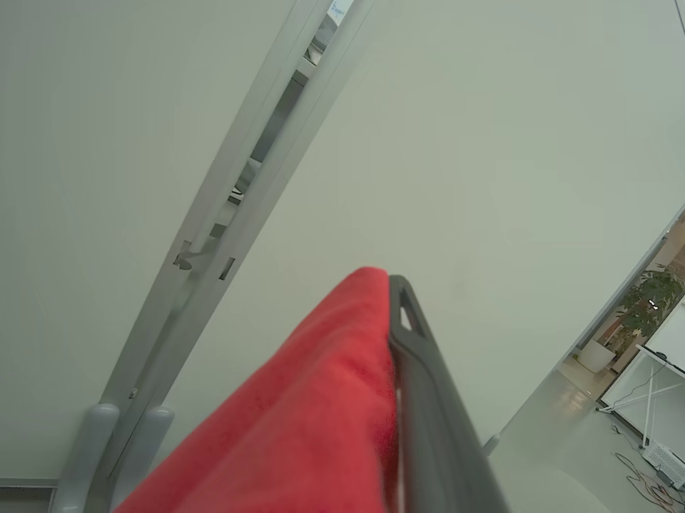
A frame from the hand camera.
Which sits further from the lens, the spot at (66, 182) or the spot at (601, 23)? the spot at (601, 23)
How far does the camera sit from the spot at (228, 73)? 381 mm
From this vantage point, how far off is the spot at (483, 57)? 458 mm
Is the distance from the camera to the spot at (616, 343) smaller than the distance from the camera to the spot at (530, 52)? no
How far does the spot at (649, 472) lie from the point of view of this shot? 1935 mm
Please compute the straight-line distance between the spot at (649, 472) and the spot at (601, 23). 2704 mm
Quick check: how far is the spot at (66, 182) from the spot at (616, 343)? 4331 mm
